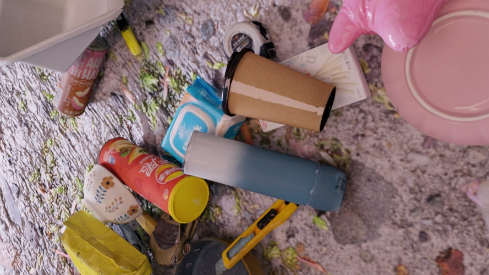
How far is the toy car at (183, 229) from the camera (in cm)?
80.0
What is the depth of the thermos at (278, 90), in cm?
64.7
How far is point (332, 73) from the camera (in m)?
0.668
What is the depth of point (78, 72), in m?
0.860
